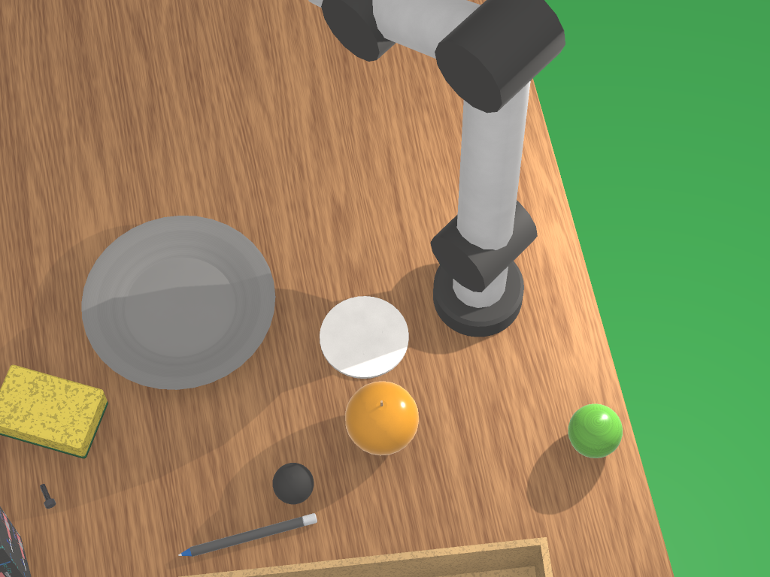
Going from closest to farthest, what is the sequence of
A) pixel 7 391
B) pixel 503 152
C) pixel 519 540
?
1. pixel 503 152
2. pixel 519 540
3. pixel 7 391

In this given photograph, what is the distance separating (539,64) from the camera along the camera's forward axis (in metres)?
1.346

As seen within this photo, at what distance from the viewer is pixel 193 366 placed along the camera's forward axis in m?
1.737

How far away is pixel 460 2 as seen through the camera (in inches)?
54.81

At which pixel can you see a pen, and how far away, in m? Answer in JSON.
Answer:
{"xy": [250, 536], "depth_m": 1.654}

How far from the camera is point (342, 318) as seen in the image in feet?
5.803

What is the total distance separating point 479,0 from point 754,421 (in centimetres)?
91.7

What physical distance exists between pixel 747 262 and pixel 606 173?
0.279m

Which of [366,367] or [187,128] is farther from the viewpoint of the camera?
[187,128]

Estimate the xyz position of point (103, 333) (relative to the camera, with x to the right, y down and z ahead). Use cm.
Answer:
(-30.6, 4.9, 175.1)

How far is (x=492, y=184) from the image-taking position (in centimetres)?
150.5

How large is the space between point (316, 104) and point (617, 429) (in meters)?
0.537

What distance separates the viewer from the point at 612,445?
1664 mm

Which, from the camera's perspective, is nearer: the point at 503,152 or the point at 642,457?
the point at 503,152

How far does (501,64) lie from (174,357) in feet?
1.963

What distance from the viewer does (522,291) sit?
1.752 metres

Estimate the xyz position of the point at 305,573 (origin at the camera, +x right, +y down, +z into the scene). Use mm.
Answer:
(-78, 280, 1581)

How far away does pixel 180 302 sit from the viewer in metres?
1.778

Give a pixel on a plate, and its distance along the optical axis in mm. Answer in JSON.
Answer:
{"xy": [178, 302], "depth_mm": 1778}
